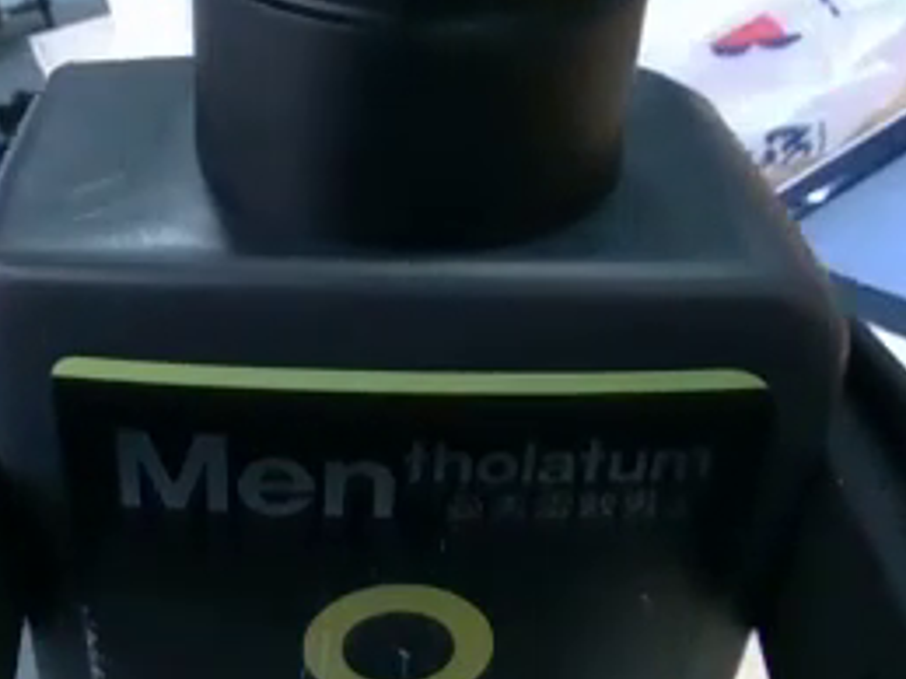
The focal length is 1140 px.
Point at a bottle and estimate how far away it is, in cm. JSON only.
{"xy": [411, 341], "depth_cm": 7.8}
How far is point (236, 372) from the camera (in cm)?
7.9
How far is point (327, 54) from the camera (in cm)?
7.3
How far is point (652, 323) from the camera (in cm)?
7.8
